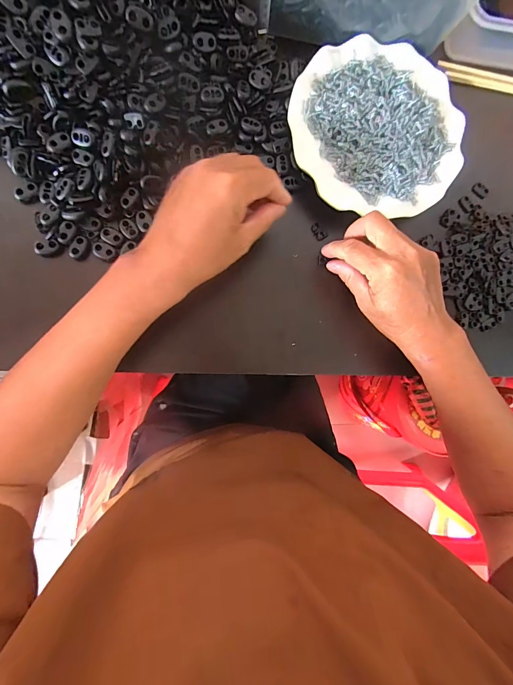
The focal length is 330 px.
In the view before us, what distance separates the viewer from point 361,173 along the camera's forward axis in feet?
1.10

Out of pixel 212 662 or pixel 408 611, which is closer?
pixel 212 662

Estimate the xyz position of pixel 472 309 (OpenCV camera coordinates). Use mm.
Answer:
(234, -36, 356)

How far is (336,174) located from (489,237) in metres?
0.19

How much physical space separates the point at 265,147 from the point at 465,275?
0.25 metres

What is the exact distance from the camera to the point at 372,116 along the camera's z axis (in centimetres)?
33.2

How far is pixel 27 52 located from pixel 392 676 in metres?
0.48

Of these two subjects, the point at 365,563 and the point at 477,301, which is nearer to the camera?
the point at 365,563

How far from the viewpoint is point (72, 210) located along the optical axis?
29.1 centimetres

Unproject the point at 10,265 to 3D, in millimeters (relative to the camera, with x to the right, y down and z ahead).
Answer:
(-217, -68, 290)

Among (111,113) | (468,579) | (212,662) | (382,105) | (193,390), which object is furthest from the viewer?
(193,390)

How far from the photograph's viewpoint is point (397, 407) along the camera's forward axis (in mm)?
765

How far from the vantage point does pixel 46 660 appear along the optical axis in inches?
6.07

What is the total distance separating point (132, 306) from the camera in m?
0.23

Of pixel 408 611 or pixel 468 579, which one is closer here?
pixel 408 611

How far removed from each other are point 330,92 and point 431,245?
0.614 ft

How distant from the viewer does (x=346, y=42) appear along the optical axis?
338 millimetres

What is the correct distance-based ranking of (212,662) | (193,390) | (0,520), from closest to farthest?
1. (212,662)
2. (0,520)
3. (193,390)

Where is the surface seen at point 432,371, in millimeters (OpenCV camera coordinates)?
(160, 26, 298)

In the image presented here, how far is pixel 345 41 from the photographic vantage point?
341 millimetres

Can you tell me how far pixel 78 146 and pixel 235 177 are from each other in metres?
0.17

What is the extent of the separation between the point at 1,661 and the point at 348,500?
27.2cm

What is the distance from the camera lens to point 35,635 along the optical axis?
16.1 centimetres
